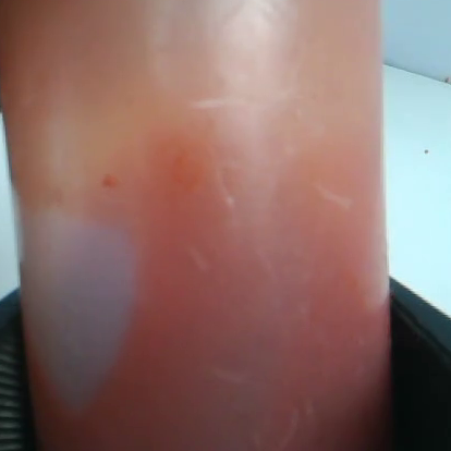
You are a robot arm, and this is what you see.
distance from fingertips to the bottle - 6 centimeters.
